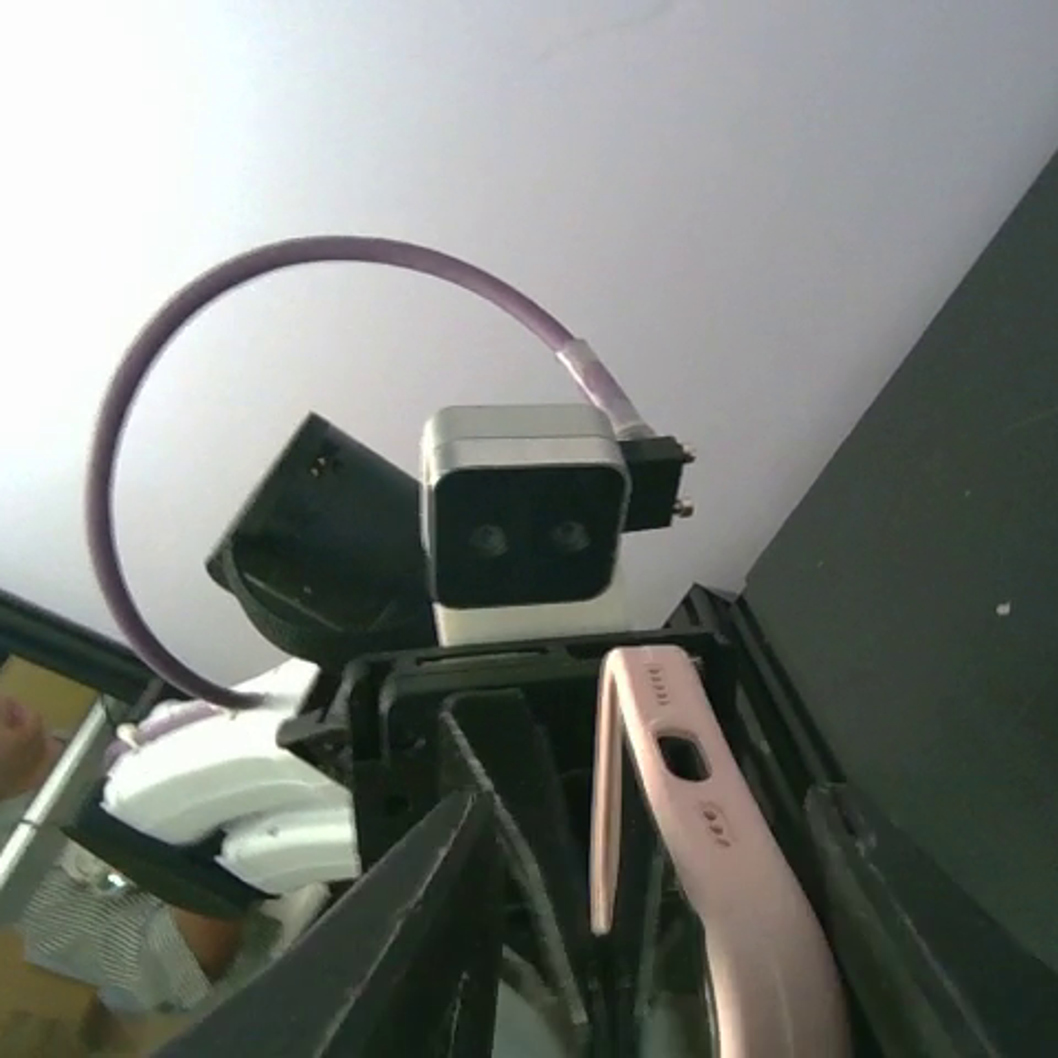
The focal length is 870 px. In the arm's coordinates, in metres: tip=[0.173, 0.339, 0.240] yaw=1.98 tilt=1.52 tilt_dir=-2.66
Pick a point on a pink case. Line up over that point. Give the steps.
Pink case: pixel (774, 981)
Where the gripper would land: (651, 831)
Offset right in the image ≈ 0.009 m
Offset up in the image ≈ -0.020 m
Image right, in the arm's axes = (cos(yaw), sin(yaw)) = (cos(1.98), sin(1.98)) = (-0.398, 0.917)
Image up, in the arm's axes = (-sin(yaw), cos(yaw)) = (-0.917, -0.398)
Move = offset right × image right + offset up × image up = 0.009 × (-0.398, 0.917) + (-0.020) × (-0.917, -0.398) = (0.015, 0.016) m
Goal = tip + move = (0.173, 0.339) + (0.015, 0.016) = (0.188, 0.355) m
Distance to move = √(0.015² + 0.016²) = 0.022 m
Lined up already (within 0.02 m)? 0.022 ≥ 0.02, so no
